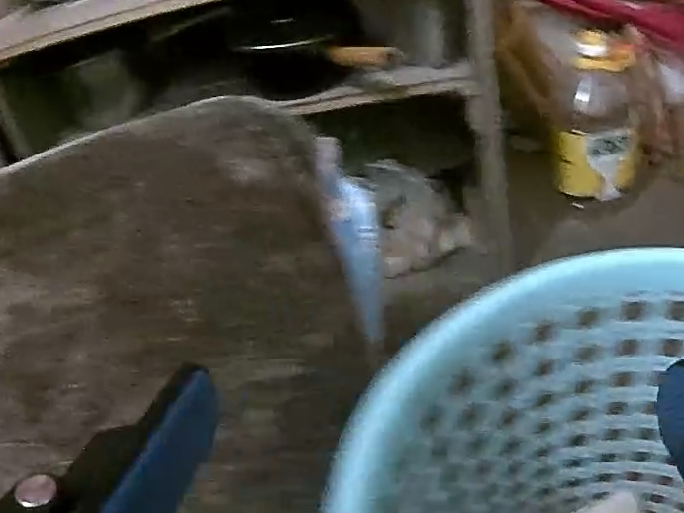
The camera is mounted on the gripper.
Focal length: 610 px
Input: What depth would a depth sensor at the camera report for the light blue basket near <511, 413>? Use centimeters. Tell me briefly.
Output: About 28.7cm.
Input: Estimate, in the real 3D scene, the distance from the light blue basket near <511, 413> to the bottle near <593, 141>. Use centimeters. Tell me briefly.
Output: Close to 80.2cm.
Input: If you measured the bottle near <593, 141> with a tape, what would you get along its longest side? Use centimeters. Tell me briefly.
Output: Maybe 30.4cm.
